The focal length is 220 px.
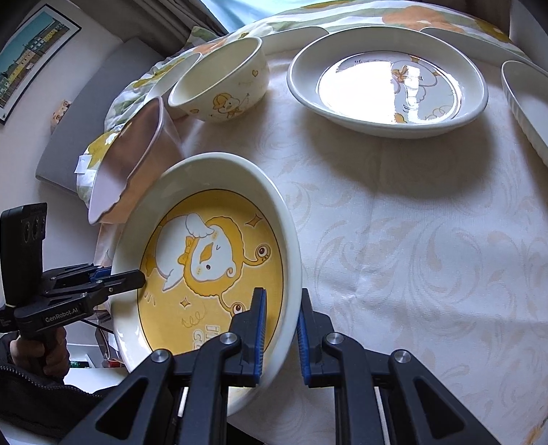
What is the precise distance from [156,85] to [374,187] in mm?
339

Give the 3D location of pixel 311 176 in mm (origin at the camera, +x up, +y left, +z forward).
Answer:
(32, -25, 150)

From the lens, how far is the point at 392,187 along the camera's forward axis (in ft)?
0.40

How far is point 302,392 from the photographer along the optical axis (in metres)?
0.10

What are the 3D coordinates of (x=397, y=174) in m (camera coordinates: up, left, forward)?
(0.031, -0.077, 0.124)

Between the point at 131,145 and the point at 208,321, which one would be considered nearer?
the point at 208,321

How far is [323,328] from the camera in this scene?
0.08m

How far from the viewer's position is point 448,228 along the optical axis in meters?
0.10

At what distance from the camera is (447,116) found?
11.6 cm

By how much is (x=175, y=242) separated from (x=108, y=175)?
17.7 cm

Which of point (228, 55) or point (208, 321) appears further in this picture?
point (228, 55)

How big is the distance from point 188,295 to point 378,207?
0.15 m

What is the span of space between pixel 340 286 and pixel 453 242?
7.2 cm

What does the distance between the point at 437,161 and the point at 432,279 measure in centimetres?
7.6

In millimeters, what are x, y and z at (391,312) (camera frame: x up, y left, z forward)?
(-47, -63, 101)

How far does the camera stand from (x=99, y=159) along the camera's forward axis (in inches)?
24.61

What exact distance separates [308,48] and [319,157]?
0.12 metres

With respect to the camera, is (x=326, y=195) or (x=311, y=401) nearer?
(x=311, y=401)

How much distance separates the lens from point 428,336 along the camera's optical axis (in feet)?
0.28

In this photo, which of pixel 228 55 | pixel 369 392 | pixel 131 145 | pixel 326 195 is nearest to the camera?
pixel 369 392

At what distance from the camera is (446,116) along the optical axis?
11.6 cm

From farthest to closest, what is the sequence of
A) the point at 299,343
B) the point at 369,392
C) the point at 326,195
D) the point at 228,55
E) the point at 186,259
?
the point at 228,55 > the point at 186,259 > the point at 326,195 > the point at 299,343 > the point at 369,392

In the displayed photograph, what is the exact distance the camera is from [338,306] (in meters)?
0.11
